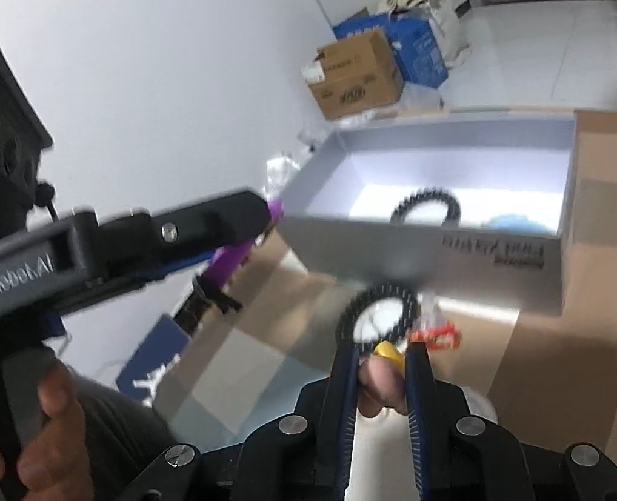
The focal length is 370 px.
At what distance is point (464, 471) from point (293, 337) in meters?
0.189

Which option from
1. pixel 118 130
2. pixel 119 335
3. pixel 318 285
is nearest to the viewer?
pixel 318 285

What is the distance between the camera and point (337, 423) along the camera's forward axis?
0.074m

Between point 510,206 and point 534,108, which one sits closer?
point 510,206

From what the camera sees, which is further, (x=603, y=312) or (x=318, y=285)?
(x=318, y=285)

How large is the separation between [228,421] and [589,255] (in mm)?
243

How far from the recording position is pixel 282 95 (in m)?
1.163

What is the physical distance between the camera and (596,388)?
122mm

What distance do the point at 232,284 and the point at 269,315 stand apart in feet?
0.214

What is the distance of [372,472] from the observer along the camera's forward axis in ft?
0.510

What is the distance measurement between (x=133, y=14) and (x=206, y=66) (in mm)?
285

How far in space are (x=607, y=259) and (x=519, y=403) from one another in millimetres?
97

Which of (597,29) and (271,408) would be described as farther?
(597,29)

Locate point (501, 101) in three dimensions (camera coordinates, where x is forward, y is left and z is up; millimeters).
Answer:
(1044, -615, 503)

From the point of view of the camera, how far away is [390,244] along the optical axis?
18.9 centimetres

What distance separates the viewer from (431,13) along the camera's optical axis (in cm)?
117.8

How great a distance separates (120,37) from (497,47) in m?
1.498

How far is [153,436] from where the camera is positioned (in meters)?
0.219

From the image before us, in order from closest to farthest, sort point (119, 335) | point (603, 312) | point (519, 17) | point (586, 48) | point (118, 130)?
point (603, 312), point (118, 130), point (119, 335), point (586, 48), point (519, 17)

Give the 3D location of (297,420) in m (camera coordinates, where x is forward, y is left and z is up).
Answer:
(0.076, 0.004, -0.037)

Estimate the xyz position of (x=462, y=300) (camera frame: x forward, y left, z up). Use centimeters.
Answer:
(19.3, -8.4, -2.8)

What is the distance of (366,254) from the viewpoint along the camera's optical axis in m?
0.212

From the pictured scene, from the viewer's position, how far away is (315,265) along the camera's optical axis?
0.857 ft
